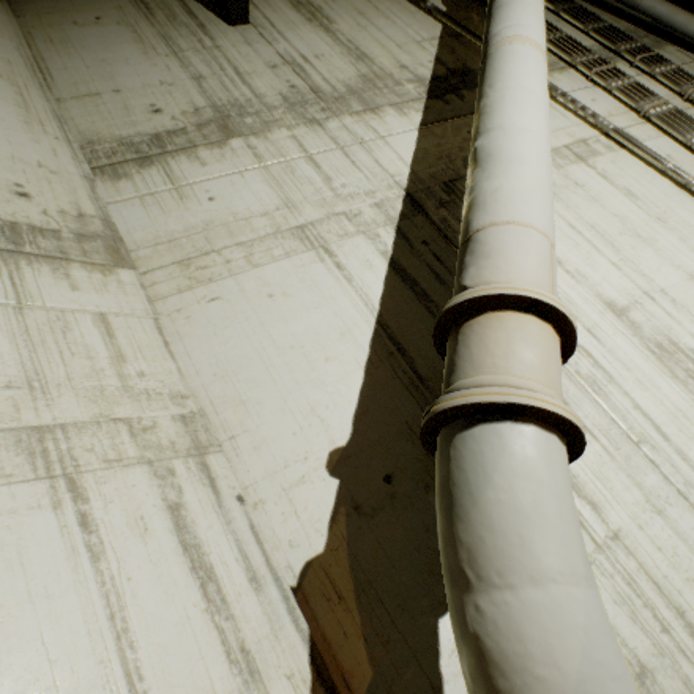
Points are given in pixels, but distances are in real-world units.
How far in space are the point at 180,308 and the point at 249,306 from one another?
0.46 metres

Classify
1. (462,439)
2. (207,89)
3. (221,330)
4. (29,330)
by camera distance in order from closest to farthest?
(462,439), (29,330), (221,330), (207,89)

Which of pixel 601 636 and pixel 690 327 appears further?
pixel 690 327

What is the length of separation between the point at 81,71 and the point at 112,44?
0.61 meters

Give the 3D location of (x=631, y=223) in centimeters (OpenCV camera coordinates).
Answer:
(265, -115, 452)

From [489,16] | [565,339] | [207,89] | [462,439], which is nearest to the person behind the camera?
[462,439]

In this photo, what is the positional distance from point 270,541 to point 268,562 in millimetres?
111

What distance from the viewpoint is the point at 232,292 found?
3662mm

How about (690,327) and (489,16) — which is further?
(489,16)

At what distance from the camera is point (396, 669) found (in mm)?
2402

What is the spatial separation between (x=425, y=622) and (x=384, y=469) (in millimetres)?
822

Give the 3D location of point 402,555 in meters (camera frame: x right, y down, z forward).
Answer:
(0.31, 1.12, 2.70)

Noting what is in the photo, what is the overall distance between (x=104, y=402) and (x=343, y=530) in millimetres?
1438

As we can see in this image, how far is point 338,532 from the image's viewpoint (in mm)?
2753

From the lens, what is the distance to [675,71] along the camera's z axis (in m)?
6.13

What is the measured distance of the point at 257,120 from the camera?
16.1 feet

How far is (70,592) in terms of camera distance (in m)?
2.04

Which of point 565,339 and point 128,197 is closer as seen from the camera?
point 565,339

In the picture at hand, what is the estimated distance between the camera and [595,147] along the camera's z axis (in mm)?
5201

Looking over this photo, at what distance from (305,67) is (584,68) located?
3405mm

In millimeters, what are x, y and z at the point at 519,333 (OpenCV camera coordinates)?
(709, -55, 2019)

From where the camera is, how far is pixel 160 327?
3413mm

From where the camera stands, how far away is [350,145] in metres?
4.81
